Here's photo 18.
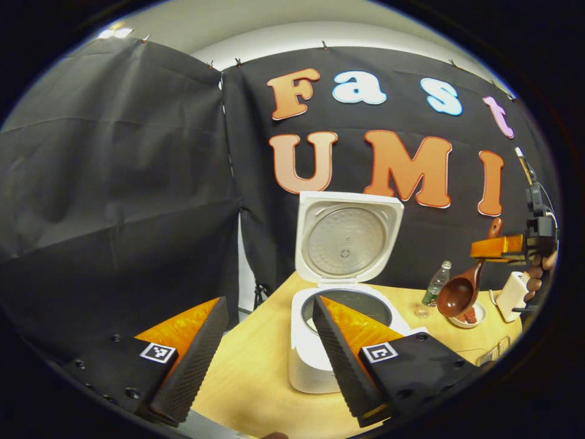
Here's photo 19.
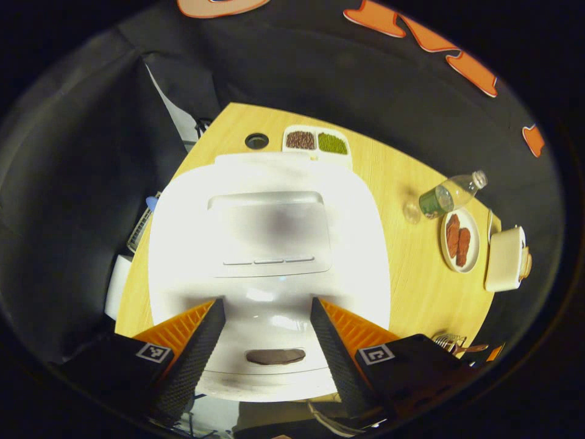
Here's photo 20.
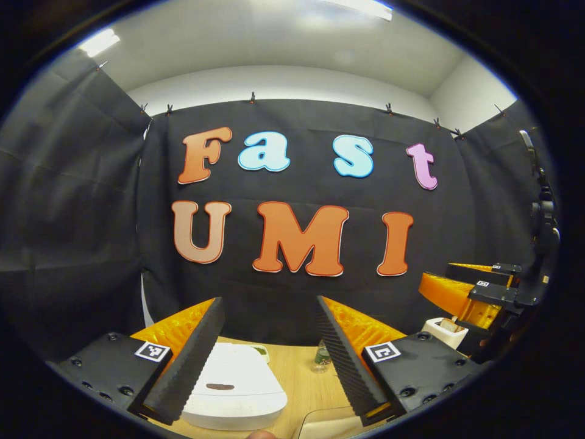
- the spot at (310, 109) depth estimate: 853 millimeters
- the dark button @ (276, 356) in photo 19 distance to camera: 137 millimeters
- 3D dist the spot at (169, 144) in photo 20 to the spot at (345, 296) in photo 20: 1287 millimeters
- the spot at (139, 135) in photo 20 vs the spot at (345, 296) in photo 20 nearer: The spot at (345, 296) in photo 20
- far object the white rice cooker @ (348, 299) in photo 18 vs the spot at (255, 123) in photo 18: The spot at (255, 123) in photo 18
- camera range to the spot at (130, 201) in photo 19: 684 millimeters
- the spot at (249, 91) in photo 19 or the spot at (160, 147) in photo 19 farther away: The spot at (160, 147) in photo 19
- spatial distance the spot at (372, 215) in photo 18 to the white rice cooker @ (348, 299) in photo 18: 263 millimeters
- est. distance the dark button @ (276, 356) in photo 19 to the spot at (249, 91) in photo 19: 722 millimeters
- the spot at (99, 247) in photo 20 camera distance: 532 millimeters
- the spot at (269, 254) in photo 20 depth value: 767 millimeters
